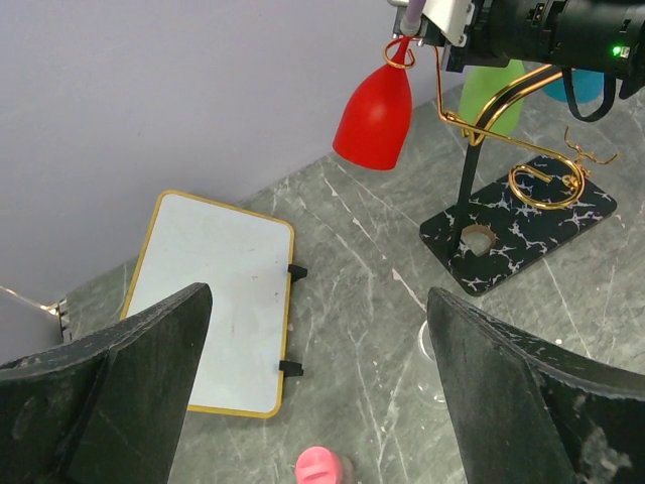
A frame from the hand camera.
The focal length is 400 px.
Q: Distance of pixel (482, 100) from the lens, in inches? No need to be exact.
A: About 20 inches.
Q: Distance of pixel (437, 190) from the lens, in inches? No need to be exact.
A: About 26 inches.
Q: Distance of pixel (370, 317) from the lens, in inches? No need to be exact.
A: About 22 inches.
